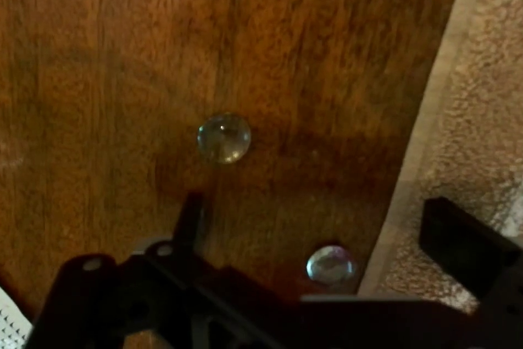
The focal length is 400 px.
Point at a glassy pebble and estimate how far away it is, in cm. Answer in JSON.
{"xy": [330, 264], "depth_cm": 16.4}
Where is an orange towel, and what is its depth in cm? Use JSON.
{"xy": [519, 63], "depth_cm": 13.6}
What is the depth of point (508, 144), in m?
0.144
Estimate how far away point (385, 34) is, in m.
0.137
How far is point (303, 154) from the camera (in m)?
0.151
